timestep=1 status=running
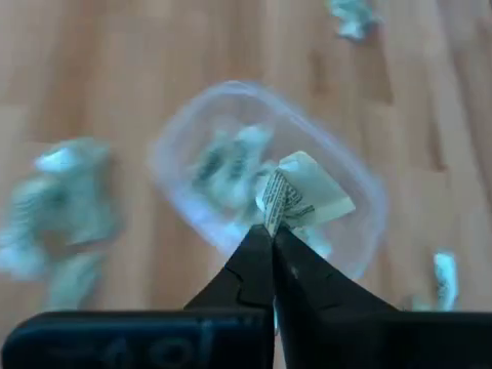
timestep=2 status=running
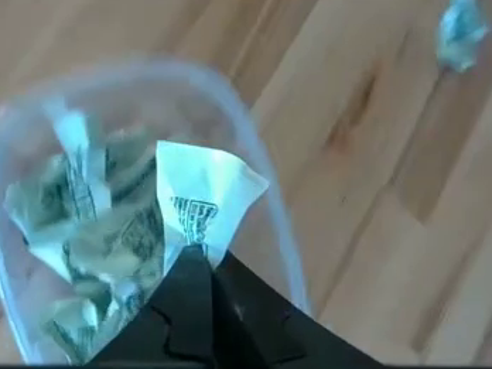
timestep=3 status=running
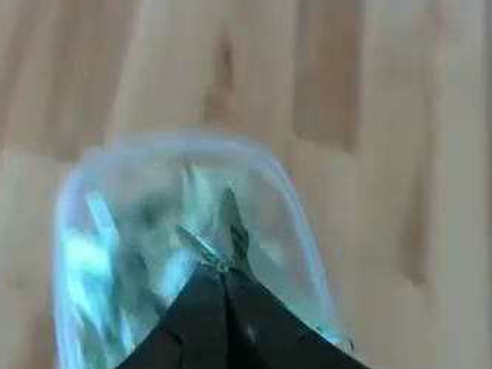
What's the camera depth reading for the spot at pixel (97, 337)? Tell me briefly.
Roughly 176 millimetres from the viewpoint.
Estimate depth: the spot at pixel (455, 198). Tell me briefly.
It's roughly 287 millimetres from the lens.
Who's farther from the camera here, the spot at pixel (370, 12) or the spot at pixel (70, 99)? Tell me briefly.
Farther: the spot at pixel (370, 12)
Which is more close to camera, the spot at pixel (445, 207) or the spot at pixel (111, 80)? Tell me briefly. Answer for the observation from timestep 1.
Should be the spot at pixel (111, 80).
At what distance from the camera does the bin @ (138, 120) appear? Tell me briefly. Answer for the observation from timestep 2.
Roughly 190 millimetres.
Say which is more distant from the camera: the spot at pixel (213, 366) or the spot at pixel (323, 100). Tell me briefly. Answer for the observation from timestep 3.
The spot at pixel (323, 100) is further away.
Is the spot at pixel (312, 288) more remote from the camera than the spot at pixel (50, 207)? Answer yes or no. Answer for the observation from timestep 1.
no
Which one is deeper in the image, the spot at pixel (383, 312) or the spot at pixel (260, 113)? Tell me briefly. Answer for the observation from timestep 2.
The farther one is the spot at pixel (383, 312).
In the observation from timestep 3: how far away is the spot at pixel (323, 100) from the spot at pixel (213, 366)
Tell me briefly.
It's about 225 millimetres.
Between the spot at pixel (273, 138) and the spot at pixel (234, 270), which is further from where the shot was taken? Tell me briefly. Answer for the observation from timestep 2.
Looks like the spot at pixel (273, 138).
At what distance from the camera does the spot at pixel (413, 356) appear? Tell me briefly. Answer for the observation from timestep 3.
Estimated at 248 millimetres.
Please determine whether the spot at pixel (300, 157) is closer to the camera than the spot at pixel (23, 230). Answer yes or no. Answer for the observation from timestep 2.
no
